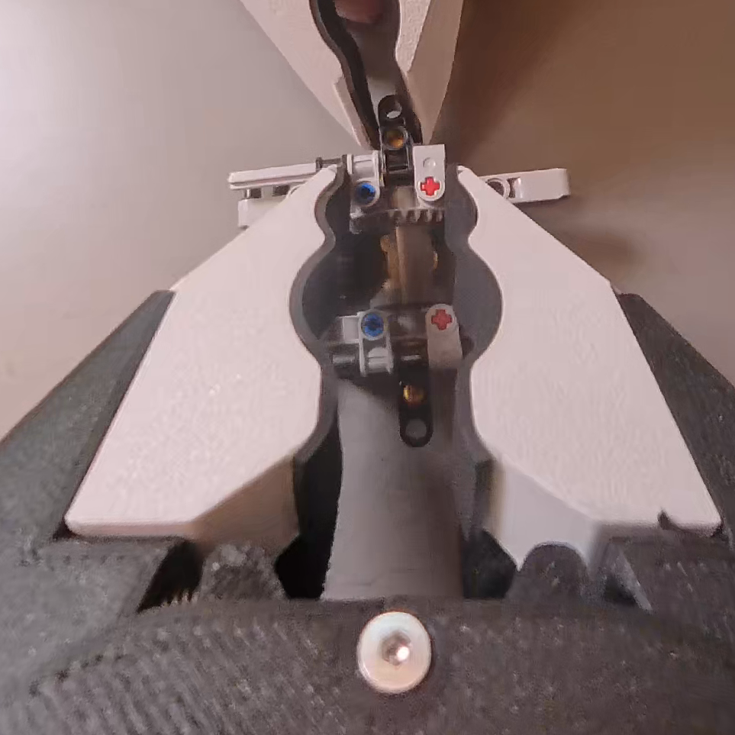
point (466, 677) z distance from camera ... 5.5 cm.
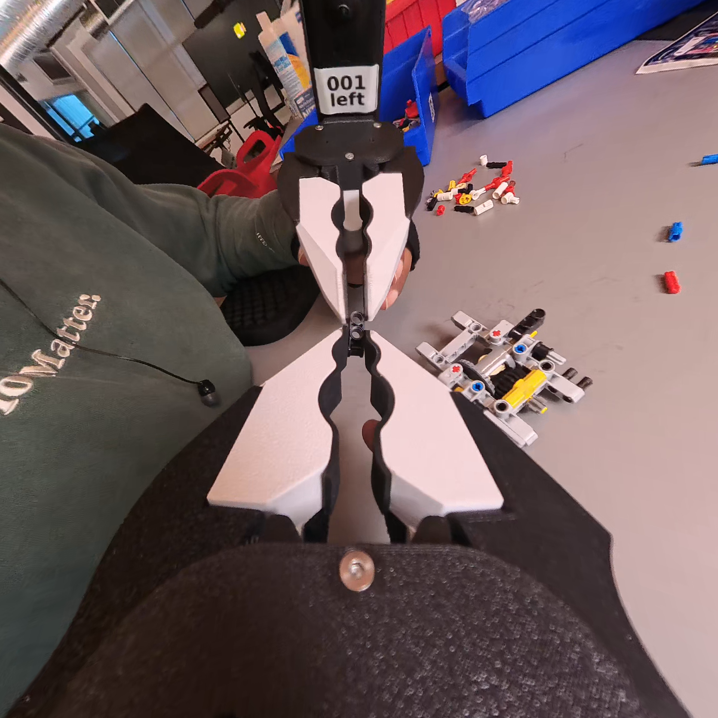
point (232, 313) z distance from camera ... 39.3 cm.
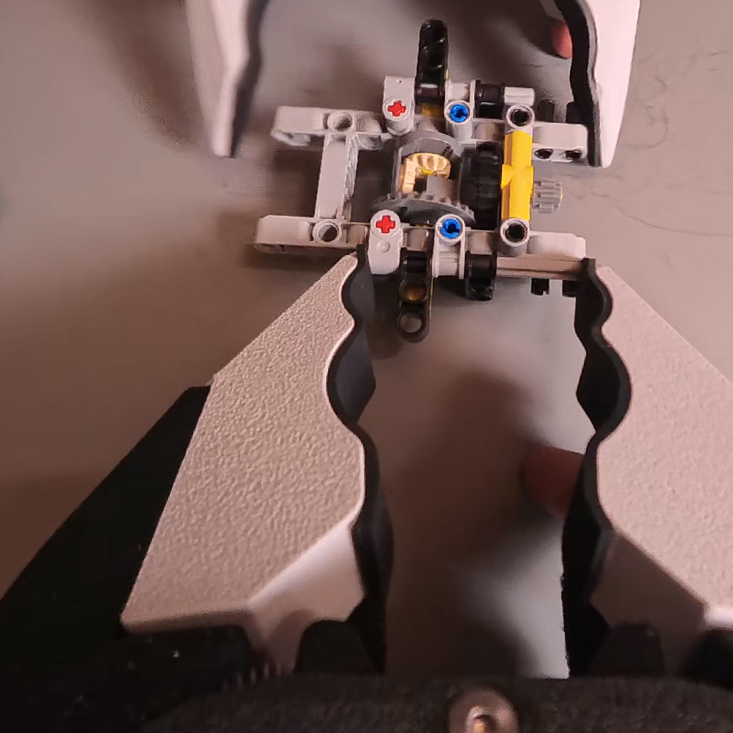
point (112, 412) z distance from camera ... 17.0 cm.
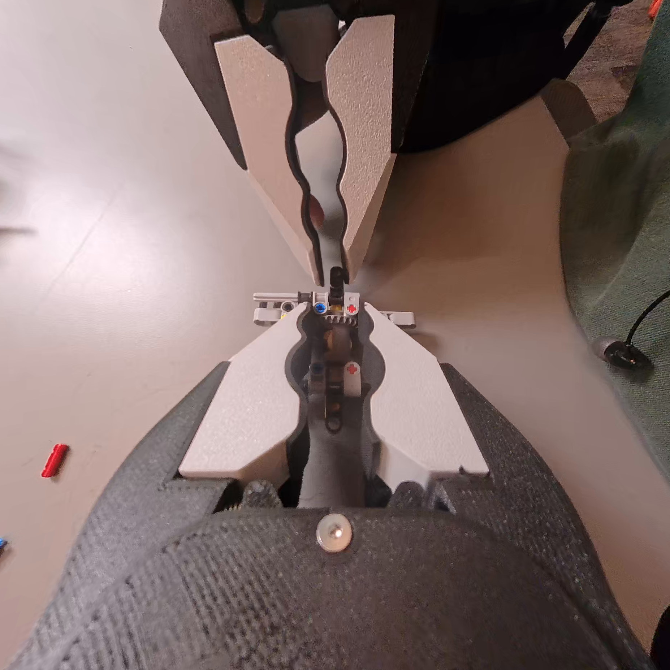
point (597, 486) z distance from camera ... 14.9 cm.
